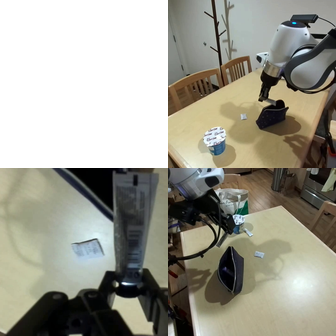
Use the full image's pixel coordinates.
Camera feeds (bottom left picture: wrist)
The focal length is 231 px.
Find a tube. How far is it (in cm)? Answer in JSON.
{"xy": [131, 221], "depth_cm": 13.8}
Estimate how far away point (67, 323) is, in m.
0.11
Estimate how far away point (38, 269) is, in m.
0.45
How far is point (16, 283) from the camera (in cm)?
48.7
